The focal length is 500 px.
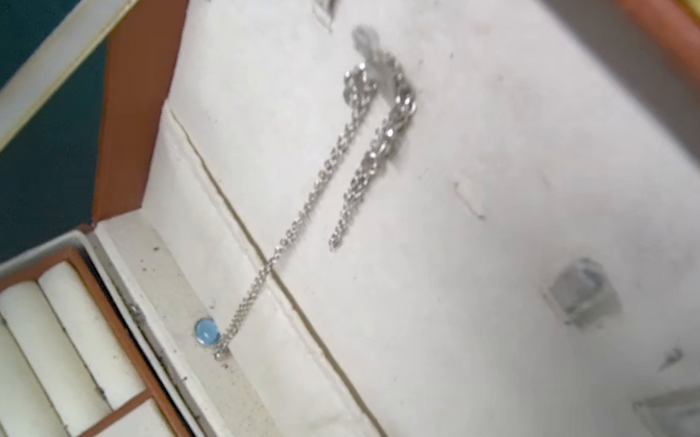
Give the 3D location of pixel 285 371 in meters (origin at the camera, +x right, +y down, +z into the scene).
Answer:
(-0.022, 0.051, 0.173)

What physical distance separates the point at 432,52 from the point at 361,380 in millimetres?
86

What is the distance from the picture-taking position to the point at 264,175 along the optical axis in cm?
14.8

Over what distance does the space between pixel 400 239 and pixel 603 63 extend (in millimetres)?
53

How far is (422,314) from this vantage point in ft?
0.376

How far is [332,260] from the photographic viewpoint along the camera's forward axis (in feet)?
0.444

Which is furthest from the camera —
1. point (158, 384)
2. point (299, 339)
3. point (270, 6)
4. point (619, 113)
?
point (158, 384)

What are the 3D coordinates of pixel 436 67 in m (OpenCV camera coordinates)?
(0.016, -0.025, 0.094)

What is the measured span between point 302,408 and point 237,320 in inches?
1.53

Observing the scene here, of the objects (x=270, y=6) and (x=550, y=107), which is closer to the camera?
(x=550, y=107)

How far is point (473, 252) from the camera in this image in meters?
0.100

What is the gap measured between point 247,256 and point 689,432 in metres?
0.130

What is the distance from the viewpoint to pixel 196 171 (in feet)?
0.587

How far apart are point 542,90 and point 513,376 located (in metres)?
0.053

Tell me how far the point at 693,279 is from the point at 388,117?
2.38 inches

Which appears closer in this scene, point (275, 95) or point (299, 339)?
point (275, 95)

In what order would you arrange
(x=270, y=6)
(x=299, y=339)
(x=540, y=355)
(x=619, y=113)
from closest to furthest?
(x=619, y=113) → (x=540, y=355) → (x=270, y=6) → (x=299, y=339)

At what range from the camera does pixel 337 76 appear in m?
0.114

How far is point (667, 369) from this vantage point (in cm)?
7.8

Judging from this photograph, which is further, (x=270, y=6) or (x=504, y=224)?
(x=270, y=6)

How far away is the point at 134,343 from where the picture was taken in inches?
7.52

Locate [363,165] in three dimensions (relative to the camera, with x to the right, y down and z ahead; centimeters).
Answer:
(0.3, -1.1, 11.5)

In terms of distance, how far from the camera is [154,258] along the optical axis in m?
0.207
